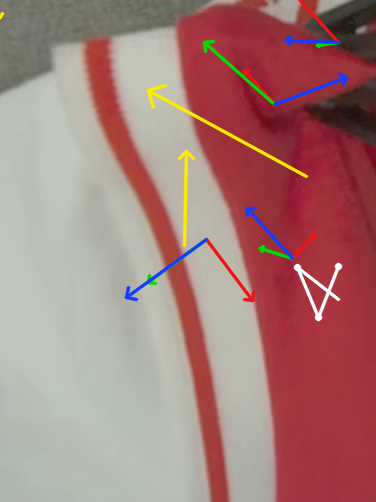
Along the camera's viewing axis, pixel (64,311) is 6 in out.
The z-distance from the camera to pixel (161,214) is 5 in.
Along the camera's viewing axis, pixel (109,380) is 6 in out.
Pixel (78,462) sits 6 in from the camera.
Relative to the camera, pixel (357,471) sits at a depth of 6 in.
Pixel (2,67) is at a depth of 6 in.
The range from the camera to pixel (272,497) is 6 in.
